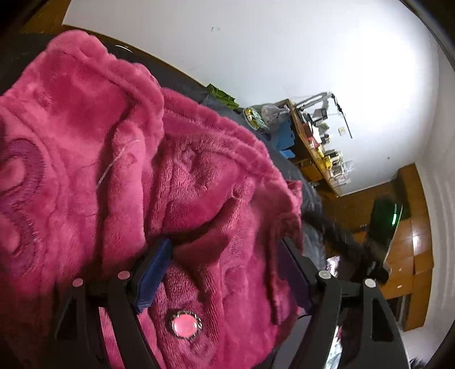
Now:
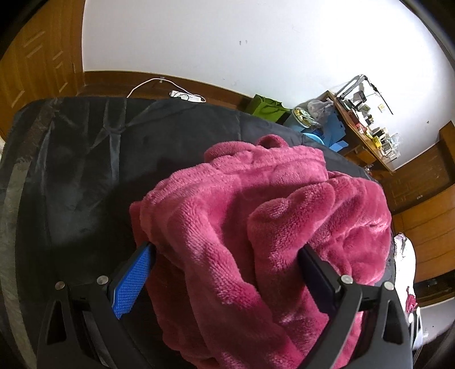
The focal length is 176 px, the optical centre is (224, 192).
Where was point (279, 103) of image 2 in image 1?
[232, 98]
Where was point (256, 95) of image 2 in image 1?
[210, 85]
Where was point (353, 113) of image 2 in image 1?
[308, 127]
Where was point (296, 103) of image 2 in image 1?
[251, 104]
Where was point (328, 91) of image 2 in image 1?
[287, 100]
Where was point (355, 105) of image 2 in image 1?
[313, 120]
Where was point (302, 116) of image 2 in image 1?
[252, 117]
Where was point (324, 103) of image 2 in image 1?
[280, 109]
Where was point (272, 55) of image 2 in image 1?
[240, 49]
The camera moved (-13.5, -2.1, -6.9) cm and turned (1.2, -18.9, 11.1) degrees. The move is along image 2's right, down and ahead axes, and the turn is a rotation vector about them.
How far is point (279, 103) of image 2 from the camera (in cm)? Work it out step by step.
In image 1: (232, 98)
Lens distortion: too large to triangulate
Estimated depth: about 140.8 cm
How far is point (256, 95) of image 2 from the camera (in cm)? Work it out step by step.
In image 1: (210, 85)
Lens distortion: too large to triangulate
Estimated depth: about 134.6 cm
